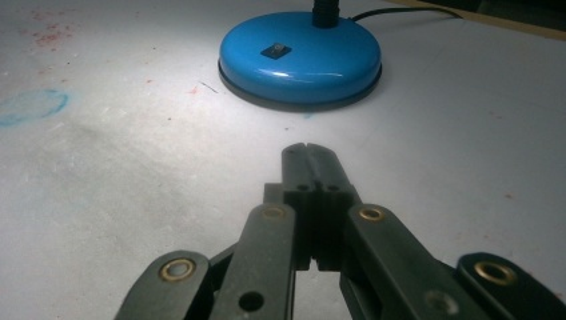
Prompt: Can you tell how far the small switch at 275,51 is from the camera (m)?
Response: 0.227 meters.

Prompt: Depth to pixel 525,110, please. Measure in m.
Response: 0.219 meters.

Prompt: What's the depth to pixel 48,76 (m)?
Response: 0.248 meters.

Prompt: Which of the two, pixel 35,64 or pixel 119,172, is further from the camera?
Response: Pixel 35,64.

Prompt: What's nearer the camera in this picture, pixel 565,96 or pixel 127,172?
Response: Pixel 127,172.

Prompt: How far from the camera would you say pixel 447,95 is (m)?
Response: 0.233 meters.

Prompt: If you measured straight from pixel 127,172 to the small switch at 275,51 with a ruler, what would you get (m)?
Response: 0.138 meters.

